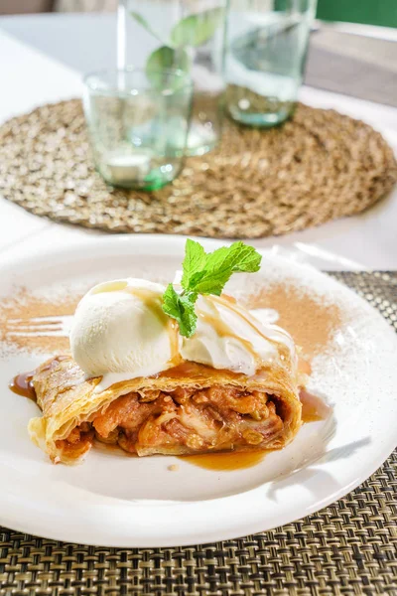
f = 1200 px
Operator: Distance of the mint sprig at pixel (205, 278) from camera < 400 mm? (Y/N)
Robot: N.
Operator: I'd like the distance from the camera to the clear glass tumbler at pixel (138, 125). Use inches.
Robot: About 37 in.
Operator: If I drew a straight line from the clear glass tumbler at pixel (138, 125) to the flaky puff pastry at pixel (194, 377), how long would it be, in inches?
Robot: About 15 in.
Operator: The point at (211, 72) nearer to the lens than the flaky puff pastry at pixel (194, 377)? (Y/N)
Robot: N.
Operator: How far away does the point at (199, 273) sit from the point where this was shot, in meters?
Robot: About 0.62 m.
